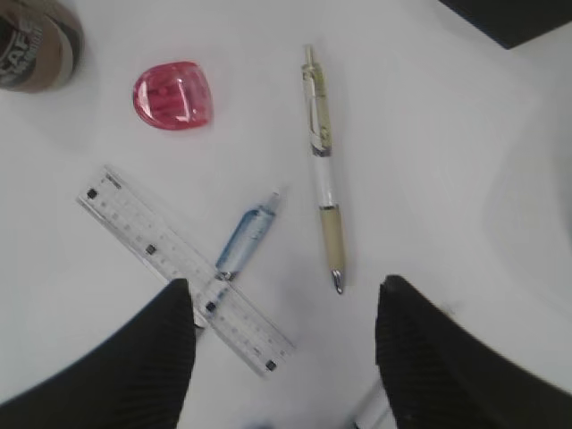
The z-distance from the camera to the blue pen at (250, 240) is 0.269 m.
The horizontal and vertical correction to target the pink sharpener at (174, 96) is 0.059 m left and 0.022 m up.
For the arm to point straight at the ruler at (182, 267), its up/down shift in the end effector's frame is 0.083 m down.
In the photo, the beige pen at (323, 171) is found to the right of the gripper.
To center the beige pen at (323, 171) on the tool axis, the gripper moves 0.027 m right and 0.022 m down.
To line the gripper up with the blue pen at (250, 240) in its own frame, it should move 0.018 m left and 0.062 m down.
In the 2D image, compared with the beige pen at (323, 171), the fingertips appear lower.
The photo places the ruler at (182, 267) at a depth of 0.280 m.
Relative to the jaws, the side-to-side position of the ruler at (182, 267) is 0.062 m left.
